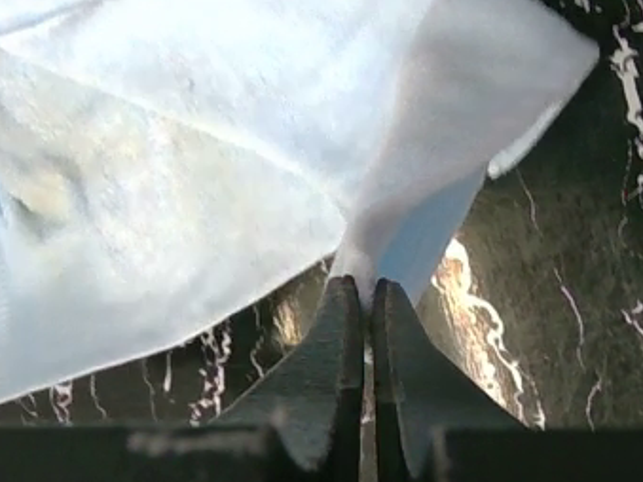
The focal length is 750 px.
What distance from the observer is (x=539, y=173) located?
368 millimetres

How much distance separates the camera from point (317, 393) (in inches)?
3.55

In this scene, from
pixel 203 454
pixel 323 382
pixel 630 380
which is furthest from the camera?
pixel 630 380

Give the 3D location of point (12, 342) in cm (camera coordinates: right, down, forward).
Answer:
(-20.2, 6.6, 50.7)

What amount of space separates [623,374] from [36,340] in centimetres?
36.6

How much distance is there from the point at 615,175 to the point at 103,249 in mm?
326

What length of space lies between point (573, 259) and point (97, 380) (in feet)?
1.16

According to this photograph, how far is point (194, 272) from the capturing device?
0.48 meters

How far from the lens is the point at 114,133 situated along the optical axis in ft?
1.61

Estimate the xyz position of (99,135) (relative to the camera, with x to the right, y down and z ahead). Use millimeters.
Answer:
(-145, -70, 496)

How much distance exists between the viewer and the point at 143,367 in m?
0.53

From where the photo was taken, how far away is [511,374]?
0.39 meters

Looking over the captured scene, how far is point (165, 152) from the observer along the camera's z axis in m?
0.48

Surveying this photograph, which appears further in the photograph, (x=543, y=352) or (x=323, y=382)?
(x=543, y=352)

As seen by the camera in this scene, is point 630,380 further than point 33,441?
Yes

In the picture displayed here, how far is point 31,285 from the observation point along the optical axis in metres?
0.51

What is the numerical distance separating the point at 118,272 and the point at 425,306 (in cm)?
21.0

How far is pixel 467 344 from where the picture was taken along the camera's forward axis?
0.40 meters

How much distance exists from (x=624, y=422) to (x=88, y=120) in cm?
37.5

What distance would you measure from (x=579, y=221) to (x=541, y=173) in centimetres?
3.0

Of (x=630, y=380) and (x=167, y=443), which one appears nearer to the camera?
(x=167, y=443)

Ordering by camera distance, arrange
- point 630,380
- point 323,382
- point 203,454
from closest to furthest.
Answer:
point 203,454 < point 323,382 < point 630,380

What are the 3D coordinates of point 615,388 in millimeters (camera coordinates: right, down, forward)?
(148, 74, 368)
